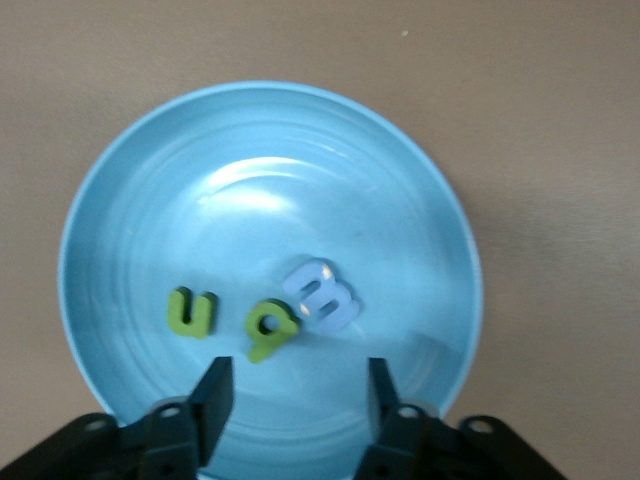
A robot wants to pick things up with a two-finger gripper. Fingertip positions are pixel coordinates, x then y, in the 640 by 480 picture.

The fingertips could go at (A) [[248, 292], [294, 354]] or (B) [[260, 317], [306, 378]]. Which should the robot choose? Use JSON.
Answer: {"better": "A", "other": "finger_hits_object"}

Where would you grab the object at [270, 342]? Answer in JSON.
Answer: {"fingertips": [[238, 291], [292, 363]]}

